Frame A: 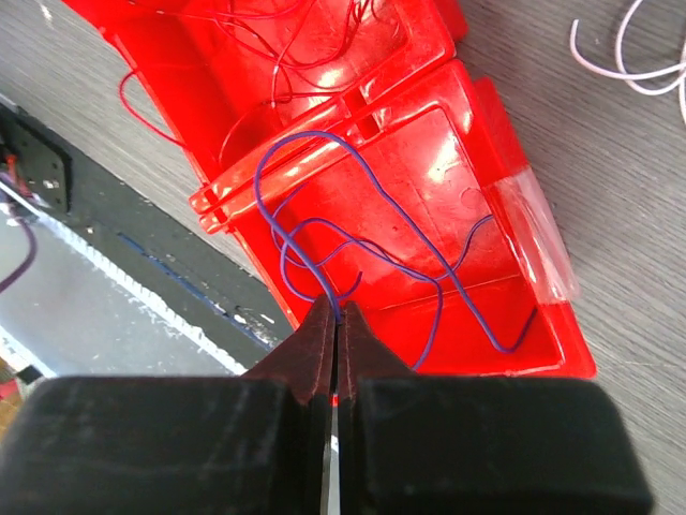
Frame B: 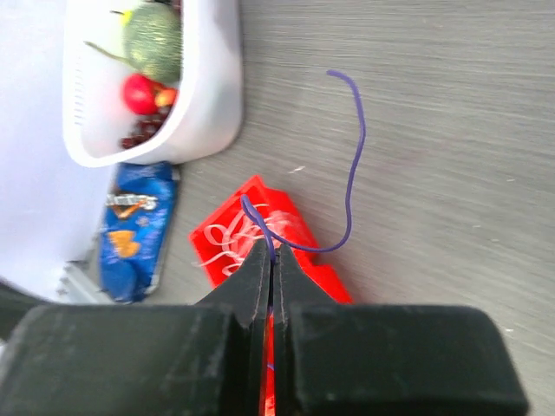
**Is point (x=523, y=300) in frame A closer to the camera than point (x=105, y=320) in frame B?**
No.

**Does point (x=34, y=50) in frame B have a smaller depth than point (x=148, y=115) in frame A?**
No.

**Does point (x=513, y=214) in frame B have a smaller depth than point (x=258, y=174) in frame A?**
No.

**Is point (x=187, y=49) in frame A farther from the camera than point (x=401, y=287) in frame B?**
No.

